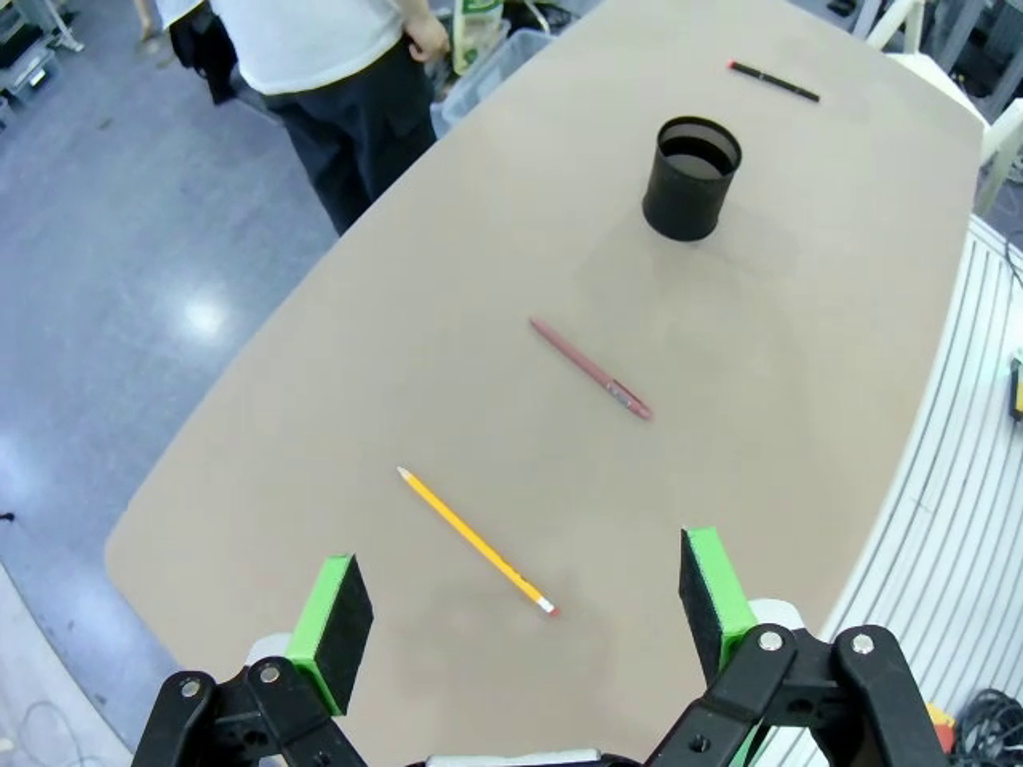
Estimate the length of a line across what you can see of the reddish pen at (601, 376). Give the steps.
Real span ≈ 14.2 cm
Edge pixels: (533, 318), (650, 418)
Span in the image = sqrt((650 - 533)^2 + (418 - 318)^2) = 154 px
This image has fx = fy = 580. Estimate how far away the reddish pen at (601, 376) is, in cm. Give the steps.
Depth = focal length * real span / span in the image = 580 * 14.2 / 154 = 53.5 cm
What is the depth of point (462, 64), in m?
1.723
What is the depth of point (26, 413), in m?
1.595
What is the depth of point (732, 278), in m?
0.546
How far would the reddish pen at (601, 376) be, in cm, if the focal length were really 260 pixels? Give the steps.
Depth = focal length * real span / span in the image = 260 * 14.2 / 154 = 24.0 cm
